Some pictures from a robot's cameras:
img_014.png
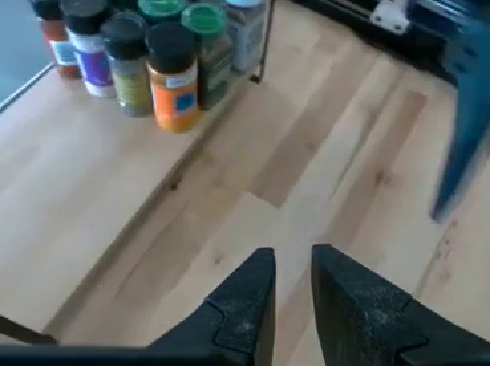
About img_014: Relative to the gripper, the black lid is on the left.
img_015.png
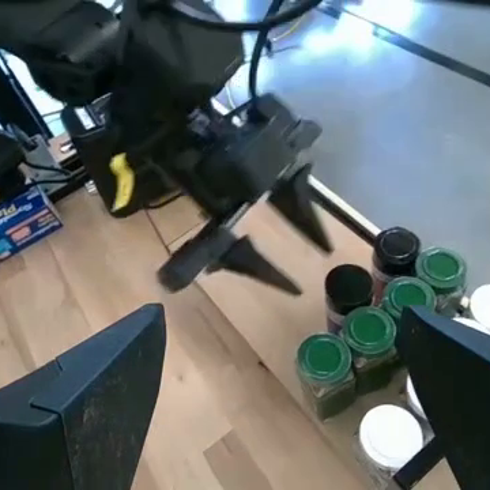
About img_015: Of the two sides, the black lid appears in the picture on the right.
